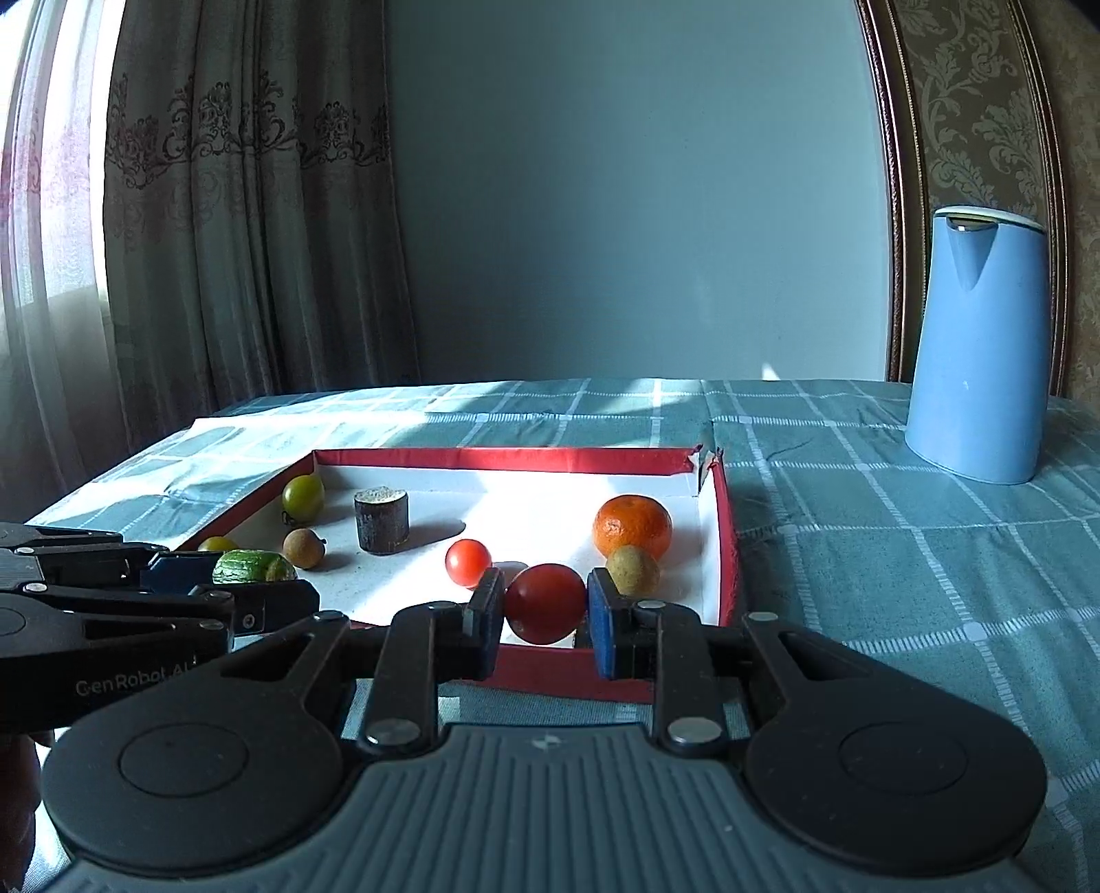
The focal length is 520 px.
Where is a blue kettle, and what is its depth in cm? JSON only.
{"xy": [980, 347], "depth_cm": 29.9}
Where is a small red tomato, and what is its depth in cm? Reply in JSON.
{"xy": [468, 562], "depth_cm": 26.8}
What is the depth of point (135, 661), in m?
0.082
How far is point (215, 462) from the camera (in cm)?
49.2
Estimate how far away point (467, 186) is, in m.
1.175
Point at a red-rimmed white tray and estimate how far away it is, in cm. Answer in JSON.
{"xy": [726, 523], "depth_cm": 25.5}
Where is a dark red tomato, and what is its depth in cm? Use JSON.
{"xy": [545, 603], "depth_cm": 13.1}
